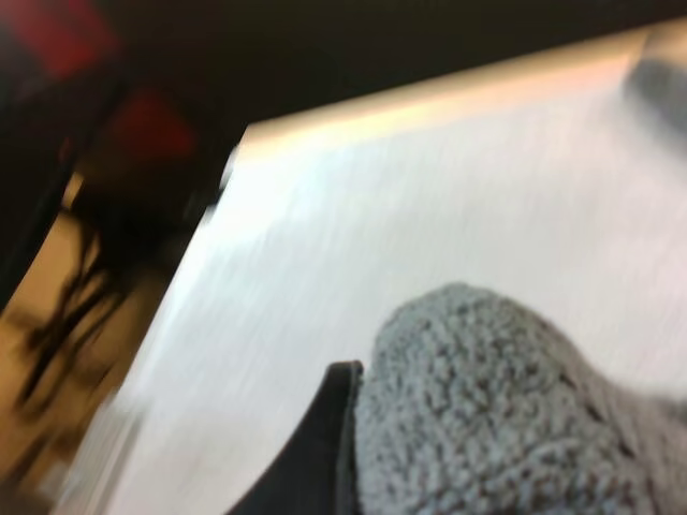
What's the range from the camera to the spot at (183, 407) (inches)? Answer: ~29.0 in
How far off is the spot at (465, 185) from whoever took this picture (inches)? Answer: ~25.9 in
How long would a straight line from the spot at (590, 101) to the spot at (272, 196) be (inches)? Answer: ~16.3 in
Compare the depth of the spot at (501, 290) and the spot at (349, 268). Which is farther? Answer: the spot at (349, 268)
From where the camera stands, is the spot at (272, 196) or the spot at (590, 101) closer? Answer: the spot at (590, 101)
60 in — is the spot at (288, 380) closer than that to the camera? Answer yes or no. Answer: yes
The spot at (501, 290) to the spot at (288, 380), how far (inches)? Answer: ~9.2 in
